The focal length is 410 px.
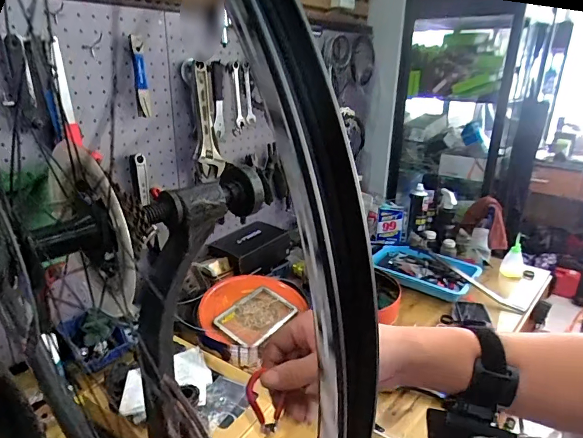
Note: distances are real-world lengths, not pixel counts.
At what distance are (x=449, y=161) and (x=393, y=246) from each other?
19.17 inches

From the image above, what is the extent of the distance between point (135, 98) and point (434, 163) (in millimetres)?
1243

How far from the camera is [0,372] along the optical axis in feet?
1.003

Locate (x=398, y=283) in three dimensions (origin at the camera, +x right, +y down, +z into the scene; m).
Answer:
(0.334, 0.200, 1.269)

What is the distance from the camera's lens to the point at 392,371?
0.336 m

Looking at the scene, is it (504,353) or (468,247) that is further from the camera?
(468,247)

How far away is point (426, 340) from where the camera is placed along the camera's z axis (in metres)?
0.340

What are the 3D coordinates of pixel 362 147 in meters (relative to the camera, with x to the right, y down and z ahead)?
(0.305, -0.308, 1.756)

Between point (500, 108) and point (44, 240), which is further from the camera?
point (500, 108)

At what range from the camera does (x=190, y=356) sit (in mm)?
810

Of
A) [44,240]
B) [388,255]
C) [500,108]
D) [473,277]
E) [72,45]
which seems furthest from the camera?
[500,108]

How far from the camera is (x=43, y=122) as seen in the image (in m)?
0.783

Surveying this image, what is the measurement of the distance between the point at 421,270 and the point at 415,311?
195mm

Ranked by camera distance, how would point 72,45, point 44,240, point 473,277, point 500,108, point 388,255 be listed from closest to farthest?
point 44,240
point 72,45
point 473,277
point 388,255
point 500,108

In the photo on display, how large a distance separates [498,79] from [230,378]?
60.89 inches

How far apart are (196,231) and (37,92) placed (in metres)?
0.574

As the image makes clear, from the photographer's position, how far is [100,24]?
2.745 ft

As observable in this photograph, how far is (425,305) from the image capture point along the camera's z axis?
1.197 meters

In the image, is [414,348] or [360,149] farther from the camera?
[360,149]

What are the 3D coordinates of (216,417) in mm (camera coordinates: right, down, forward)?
(-134, 354, 723)

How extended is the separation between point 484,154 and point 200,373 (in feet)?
4.505

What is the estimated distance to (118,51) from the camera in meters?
0.882

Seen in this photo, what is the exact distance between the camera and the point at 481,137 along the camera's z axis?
1.612 meters
